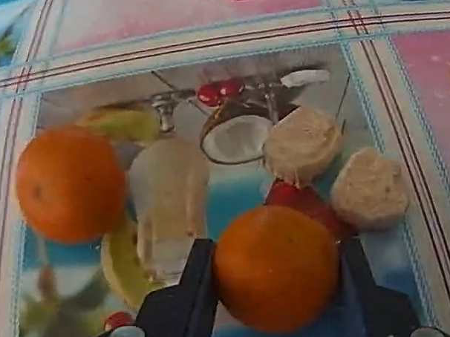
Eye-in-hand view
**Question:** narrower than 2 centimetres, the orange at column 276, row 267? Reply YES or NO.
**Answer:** NO

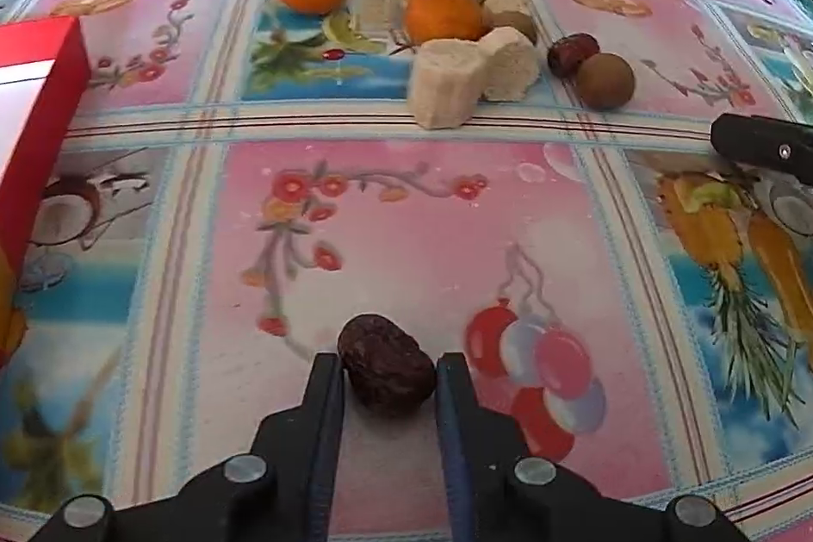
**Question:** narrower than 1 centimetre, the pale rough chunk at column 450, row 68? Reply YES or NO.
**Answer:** NO

